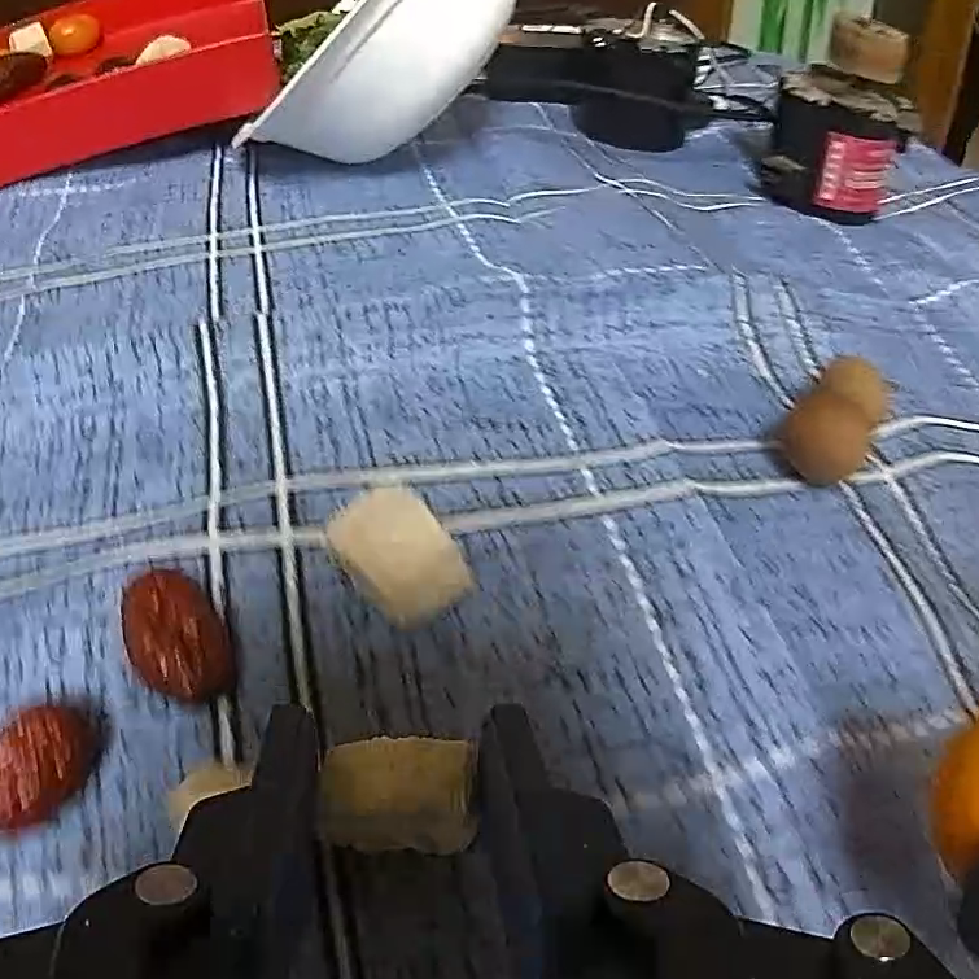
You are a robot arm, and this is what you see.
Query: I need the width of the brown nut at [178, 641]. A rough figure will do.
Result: Around 2 cm across.
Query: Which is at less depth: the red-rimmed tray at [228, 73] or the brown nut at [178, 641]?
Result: That's the brown nut.
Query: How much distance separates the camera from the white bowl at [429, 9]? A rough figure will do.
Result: About 23 cm from the camera.
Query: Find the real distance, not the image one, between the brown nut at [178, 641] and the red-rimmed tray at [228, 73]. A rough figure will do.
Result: Close to 26 cm.
